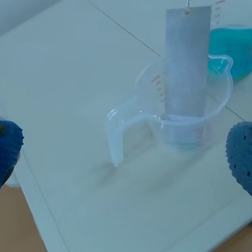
Edge to edge, how wide is the plate seen at <187, 68> in m?
0.044 m.
Need the plate seen at <187, 68>'s length. In m, please.
0.122 m.
Depth estimate for the plate seen at <187, 68>, please. In m, please.
0.285 m.
